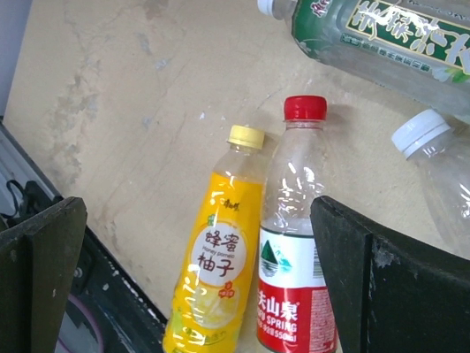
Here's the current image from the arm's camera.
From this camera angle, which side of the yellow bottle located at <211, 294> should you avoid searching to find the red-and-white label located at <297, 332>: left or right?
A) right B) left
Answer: B
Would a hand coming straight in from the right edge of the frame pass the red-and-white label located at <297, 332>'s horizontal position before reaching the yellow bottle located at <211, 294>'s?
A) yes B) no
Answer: A
